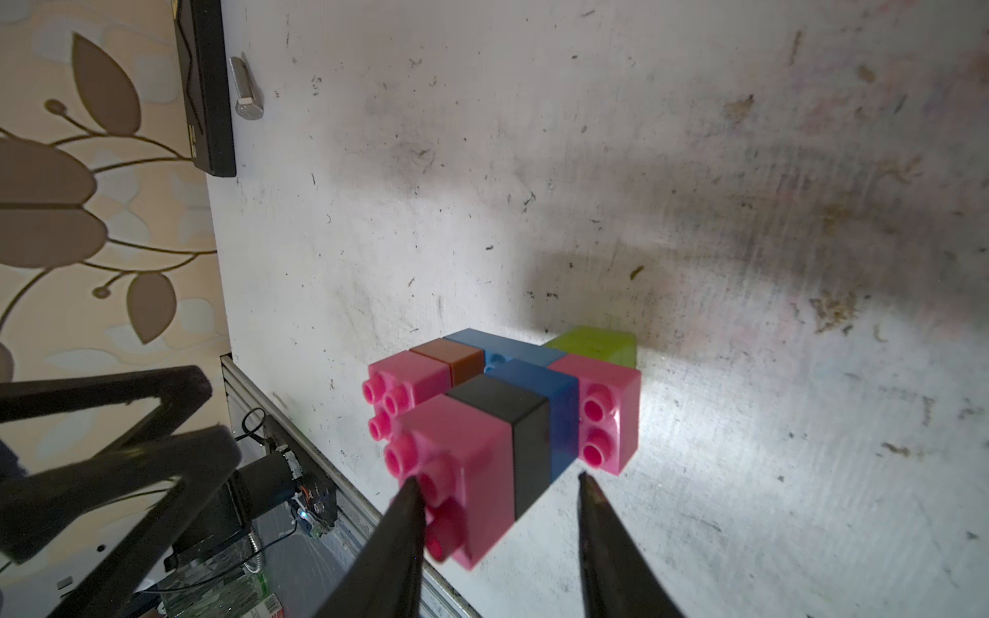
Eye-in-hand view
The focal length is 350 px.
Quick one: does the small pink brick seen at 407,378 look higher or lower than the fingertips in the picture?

higher

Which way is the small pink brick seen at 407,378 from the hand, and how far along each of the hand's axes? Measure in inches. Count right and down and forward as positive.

(-1.5, +0.0, +1.9)

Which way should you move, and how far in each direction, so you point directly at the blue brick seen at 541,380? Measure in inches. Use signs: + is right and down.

(+0.5, -0.3)

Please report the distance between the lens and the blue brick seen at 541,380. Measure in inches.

4.9

